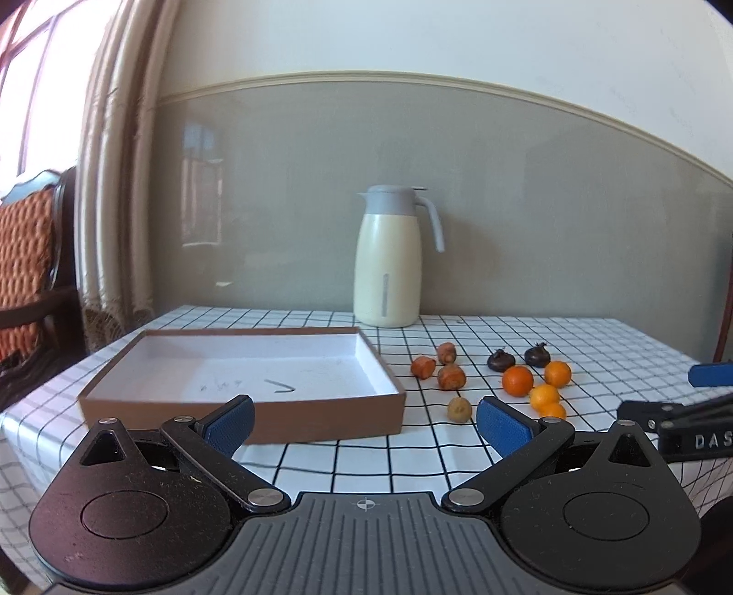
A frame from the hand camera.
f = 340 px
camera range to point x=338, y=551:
4.7 centimetres
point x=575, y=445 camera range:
7.9 centimetres
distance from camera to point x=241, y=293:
77.9 centimetres
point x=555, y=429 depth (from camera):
8.5 centimetres
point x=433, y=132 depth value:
68.9 centimetres
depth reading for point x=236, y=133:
69.0 centimetres
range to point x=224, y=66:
64.8 centimetres
